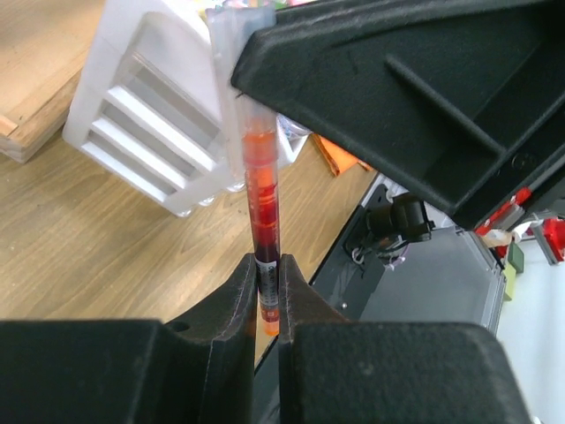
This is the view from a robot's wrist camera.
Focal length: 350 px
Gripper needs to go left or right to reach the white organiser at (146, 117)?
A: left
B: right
A

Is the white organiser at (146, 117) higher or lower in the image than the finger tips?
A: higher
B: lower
A

